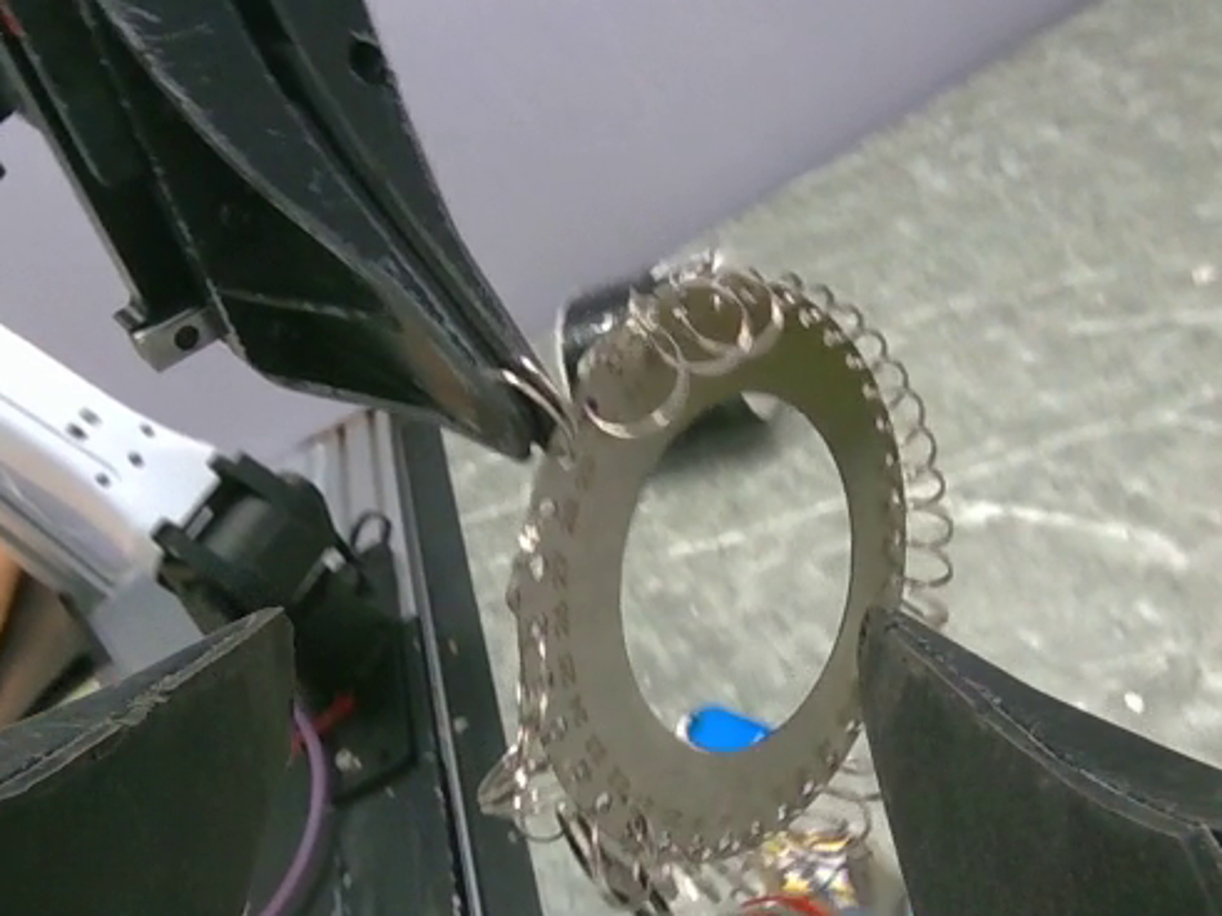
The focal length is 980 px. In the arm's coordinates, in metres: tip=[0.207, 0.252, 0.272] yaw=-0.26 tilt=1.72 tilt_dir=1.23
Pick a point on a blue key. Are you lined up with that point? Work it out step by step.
Blue key: pixel (727, 728)
Going straight down, the gripper lands: below the picture
Offset right in the picture ~ -0.059 m
Offset up in the picture ~ 0.170 m
Picture right, in the arm's axes = (cos(yaw), sin(yaw)) = (cos(-0.26), sin(-0.26)) = (0.966, -0.257)
Picture up, in the arm's axes = (-sin(yaw), cos(yaw)) = (0.257, 0.966)
Move = offset right * picture right + offset up * picture up = -0.059 * (0.966, -0.257) + 0.170 * (0.257, 0.966) = (-0.013, 0.179) m
Target = tip + move = (0.207, 0.252) + (-0.013, 0.179) = (0.194, 0.431) m
Length of the move = sqrt((-0.013)**2 + 0.179**2) = 0.179 m
Lined up (within 0.02 m)? 0.179 >= 0.02, so no
